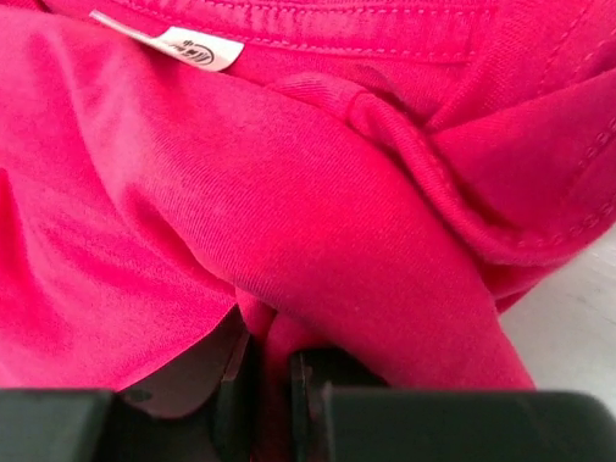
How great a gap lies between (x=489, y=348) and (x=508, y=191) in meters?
0.030

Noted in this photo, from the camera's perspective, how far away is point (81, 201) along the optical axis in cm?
12.8

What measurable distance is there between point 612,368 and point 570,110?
72 millimetres

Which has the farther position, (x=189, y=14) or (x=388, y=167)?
(x=189, y=14)

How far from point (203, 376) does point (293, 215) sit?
0.033 meters

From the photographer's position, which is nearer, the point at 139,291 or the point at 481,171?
the point at 481,171

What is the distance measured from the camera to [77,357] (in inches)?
5.67

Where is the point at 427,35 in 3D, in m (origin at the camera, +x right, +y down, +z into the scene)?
(0.024, -0.039, 0.097)

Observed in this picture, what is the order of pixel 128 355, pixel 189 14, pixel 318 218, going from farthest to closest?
1. pixel 128 355
2. pixel 189 14
3. pixel 318 218

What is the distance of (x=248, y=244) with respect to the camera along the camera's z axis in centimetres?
8.6

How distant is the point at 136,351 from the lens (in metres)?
0.135

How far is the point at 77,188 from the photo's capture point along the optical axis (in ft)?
0.400

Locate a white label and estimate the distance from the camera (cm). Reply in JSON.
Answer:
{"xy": [184, 46], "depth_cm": 11.7}

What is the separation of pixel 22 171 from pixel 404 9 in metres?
0.103

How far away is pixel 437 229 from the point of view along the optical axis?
0.089 m

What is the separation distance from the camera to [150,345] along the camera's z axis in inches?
5.19

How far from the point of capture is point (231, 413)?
6.7cm

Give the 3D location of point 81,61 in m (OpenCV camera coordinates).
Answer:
(-0.054, -0.040, 0.113)
